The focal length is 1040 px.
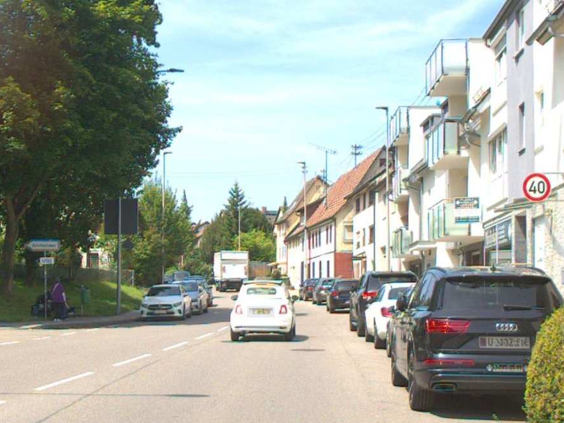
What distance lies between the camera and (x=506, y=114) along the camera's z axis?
31.1m

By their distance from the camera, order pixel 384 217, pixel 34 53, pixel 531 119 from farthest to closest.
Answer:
pixel 384 217 → pixel 34 53 → pixel 531 119

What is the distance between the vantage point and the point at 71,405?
12.4m

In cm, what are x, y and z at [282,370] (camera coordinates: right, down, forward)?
(1, 261, 1783)

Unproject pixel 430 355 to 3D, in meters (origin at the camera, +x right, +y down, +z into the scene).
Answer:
(1.74, 1.63, 12.40)

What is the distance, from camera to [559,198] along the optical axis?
25.0m

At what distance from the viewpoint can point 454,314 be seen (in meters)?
12.2

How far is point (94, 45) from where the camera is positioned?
1500 inches

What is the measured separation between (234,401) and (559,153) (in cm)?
1413

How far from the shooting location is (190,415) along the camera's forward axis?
11.7 m

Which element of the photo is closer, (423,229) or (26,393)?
(26,393)

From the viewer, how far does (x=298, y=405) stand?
12.8 m

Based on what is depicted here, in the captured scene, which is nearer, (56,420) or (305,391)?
(56,420)

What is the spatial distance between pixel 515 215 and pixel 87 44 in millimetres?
16921

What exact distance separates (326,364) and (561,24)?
9.50 meters

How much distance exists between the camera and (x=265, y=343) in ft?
83.3

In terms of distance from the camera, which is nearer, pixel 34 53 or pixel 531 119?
pixel 531 119

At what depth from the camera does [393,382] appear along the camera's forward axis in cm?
1603

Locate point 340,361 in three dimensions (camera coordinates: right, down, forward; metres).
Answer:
(1.11, 2.73, 19.90)

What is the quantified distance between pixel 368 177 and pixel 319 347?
53.1m

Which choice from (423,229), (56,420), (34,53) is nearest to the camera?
(56,420)

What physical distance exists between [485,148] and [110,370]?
19809mm

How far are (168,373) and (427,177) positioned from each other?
31352 mm
